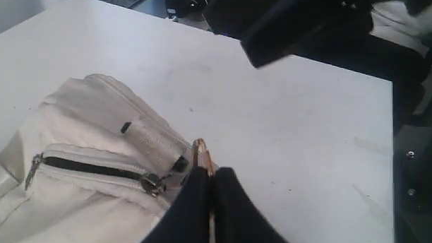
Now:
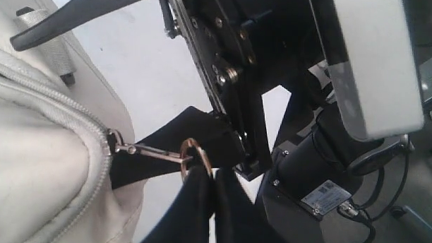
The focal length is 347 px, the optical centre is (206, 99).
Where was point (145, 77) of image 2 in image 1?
[236, 121]
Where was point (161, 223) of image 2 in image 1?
on the gripper
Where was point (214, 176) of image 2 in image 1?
on the gripper
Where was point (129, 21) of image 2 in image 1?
[204, 71]
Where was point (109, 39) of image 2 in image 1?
[193, 97]
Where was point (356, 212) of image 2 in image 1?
out of view
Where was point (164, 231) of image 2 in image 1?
on the gripper
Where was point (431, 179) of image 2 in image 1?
out of view
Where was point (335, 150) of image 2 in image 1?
out of view
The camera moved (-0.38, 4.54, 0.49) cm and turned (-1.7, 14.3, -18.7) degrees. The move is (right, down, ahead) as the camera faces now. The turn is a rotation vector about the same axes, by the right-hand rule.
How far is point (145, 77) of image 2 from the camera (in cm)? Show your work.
Same point in image 1: (236, 121)
Lens distortion: small
Without the rotation = (236, 121) rotated by (1.7, -14.3, 18.7) degrees = (143, 105)
Parallax in y = 105 - 77 = 28 px
Pixels from centre = 105 - 99 = 6 px
Depth = (focal length * move down - pixels from centre * move ahead) / parallax = (347 * 4.54 - 6 * 0.49) / 28 = (1575.38 - 2.94) / 28 = 1572.44 / 28 = 56.2 cm
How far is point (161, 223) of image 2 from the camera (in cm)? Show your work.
Same point in image 1: it moves with the camera, so can't triangulate
Estimated depth ≈ 8.2 cm
